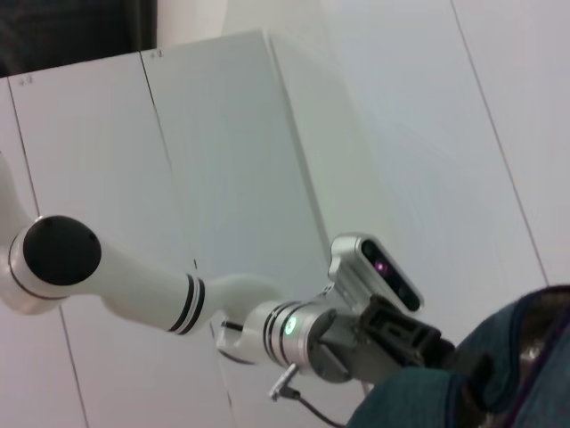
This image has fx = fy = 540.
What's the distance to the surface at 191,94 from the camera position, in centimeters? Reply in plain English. In camera coordinates, the surface at 191,94 has a depth of 154.8 centimeters.
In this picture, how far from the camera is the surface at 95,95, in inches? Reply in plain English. From where the picture was taken, the surface at 95,95 is about 59.9 inches away.
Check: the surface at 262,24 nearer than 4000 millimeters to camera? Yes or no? yes
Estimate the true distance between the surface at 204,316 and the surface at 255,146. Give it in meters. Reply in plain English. The segment joining the surface at 204,316 and the surface at 255,146 has a length of 1.025 meters.
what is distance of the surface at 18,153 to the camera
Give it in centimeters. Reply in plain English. The surface at 18,153 sits 148.2 centimeters from the camera.
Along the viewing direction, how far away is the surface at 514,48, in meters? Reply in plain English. From where the picture was taken, the surface at 514,48 is about 0.694 meters away.
